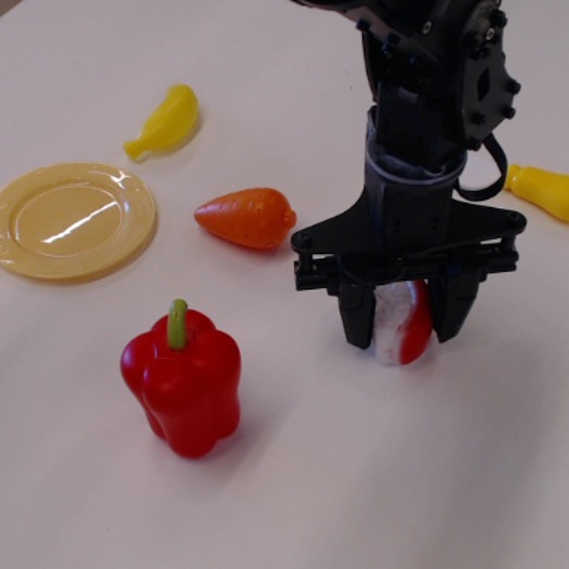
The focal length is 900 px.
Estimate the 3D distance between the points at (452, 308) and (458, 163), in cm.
8.5
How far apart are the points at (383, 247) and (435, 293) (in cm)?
6.4
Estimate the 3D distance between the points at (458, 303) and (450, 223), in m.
0.04
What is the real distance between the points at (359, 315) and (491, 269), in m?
0.06
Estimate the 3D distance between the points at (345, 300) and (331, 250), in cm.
2.7
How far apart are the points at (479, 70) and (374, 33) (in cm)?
4.4
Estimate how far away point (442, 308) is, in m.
0.42
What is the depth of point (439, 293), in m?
0.43
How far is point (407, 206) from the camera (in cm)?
36.7
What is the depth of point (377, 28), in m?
0.28
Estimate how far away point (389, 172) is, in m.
0.35
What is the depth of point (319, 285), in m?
0.41
